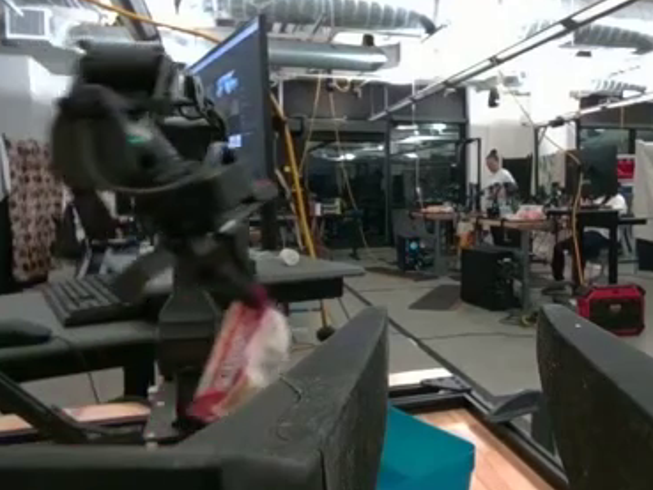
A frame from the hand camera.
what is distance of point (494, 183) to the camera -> approximately 5.36 meters
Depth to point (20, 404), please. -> approximately 0.75 meters
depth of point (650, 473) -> approximately 0.06 meters
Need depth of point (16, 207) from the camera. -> approximately 4.29 meters
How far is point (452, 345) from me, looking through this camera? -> approximately 3.79 meters
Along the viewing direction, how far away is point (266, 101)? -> approximately 1.22 meters
